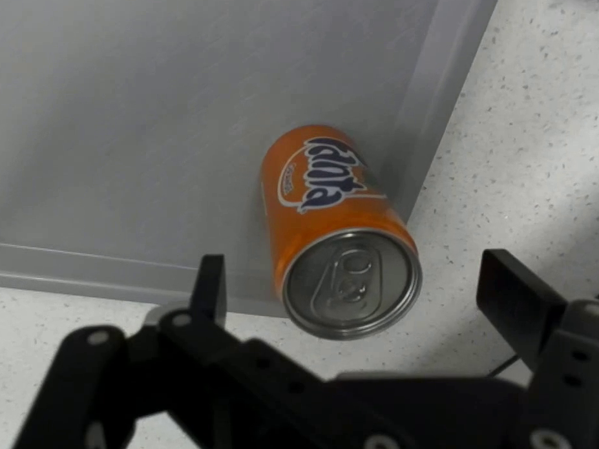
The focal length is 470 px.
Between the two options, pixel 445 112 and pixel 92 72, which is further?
pixel 445 112

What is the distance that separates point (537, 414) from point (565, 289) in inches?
12.07

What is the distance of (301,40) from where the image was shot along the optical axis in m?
0.231

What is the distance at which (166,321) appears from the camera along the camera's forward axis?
0.363ft

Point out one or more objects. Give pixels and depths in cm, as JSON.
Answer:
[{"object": "orange Fanta can", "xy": [314, 209], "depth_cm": 18.1}]

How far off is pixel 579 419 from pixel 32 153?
260 millimetres

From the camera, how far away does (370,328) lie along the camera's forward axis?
196mm

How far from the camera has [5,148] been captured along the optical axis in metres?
0.240

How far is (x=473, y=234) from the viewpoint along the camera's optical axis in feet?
1.019

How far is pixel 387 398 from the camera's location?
3.55 inches

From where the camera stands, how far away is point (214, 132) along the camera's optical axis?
250mm

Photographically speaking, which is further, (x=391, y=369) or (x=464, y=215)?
(x=391, y=369)

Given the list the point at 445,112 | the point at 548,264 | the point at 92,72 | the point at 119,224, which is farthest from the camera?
the point at 548,264

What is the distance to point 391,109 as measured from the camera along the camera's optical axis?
0.255 m

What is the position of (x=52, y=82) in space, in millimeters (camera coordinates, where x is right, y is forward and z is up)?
(-123, 226, 71)

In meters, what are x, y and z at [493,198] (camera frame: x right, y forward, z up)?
(0.117, 0.297, 0.016)

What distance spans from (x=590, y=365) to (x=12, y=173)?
0.880 feet

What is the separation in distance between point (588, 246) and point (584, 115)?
0.315 feet
